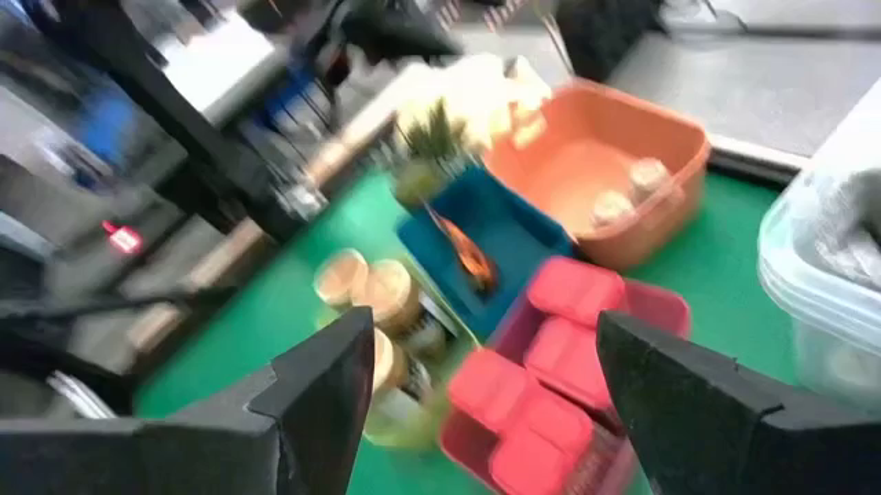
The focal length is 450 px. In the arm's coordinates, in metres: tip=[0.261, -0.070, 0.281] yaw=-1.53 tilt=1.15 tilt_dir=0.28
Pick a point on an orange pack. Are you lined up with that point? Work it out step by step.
Orange pack: pixel (465, 253)
Going straight down, the gripper lands: below the picture
Gap right in the picture ≈ -0.109 m
Gap up in the picture ≈ 0.246 m
Picture right, in the arm's axes = (cos(yaw), sin(yaw)) = (cos(-1.53), sin(-1.53)) = (0.041, -0.999)
Picture up, in the arm's axes = (-sin(yaw), cos(yaw)) = (0.999, 0.041)
Move = gap right × picture right + gap up × picture up = -0.109 × (0.041, -0.999) + 0.246 × (0.999, 0.041) = (0.241, 0.119) m
Goal = tip + move = (0.261, -0.070) + (0.241, 0.119) = (0.502, 0.049) m
Length of the move = √(0.241² + 0.119²) = 0.269 m
Lined up (within 0.02 m)? 0.269 ≥ 0.02, so no
